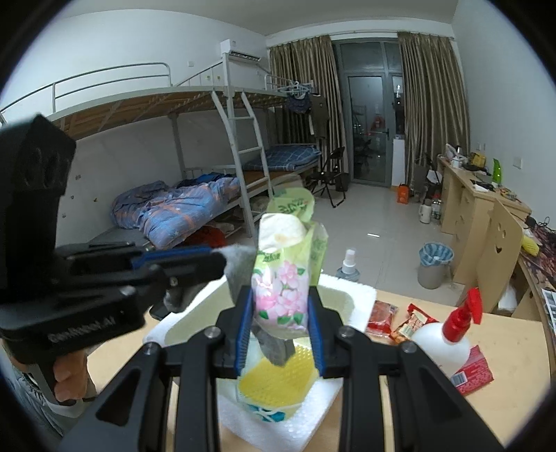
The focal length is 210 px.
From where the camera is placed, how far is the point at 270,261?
12.0 cm

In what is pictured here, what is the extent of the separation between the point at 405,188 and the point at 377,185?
83.9cm

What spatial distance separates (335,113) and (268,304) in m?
3.610

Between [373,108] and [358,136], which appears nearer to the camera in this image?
[373,108]

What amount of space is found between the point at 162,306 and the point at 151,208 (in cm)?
112.4

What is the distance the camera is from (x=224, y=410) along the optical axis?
107mm

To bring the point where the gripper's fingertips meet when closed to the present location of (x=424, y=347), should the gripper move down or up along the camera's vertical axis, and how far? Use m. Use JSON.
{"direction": "down", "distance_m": 0.076}

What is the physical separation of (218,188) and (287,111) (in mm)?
2713

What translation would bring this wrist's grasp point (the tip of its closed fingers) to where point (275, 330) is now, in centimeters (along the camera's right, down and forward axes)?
(-0.3, 1.3, -2.3)

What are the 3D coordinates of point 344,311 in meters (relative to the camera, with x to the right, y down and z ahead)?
(0.070, 0.077, 0.206)

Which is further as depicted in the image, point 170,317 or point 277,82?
point 277,82

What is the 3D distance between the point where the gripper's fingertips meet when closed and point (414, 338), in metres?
0.166

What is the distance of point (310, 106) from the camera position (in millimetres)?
2440

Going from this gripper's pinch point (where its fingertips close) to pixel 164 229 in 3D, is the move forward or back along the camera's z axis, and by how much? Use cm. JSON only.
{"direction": "forward", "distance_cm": 105.4}

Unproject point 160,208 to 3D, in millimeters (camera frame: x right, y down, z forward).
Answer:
(-796, -189, 1272)

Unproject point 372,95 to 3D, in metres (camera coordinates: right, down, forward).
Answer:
(1.523, -2.281, 2.634)

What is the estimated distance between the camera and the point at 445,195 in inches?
70.80

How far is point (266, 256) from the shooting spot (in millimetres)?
124

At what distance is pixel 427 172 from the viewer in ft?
7.134

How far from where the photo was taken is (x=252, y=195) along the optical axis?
6.686 ft

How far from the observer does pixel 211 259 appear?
0.128 meters

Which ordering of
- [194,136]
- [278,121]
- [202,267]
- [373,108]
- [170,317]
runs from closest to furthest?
[202,267]
[170,317]
[194,136]
[373,108]
[278,121]

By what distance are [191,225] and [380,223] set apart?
1911 millimetres

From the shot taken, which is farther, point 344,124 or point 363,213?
point 344,124

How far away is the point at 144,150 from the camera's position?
184.9 cm

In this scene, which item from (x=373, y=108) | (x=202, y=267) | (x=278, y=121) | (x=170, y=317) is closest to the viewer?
(x=202, y=267)

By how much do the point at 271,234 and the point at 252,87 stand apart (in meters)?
3.794
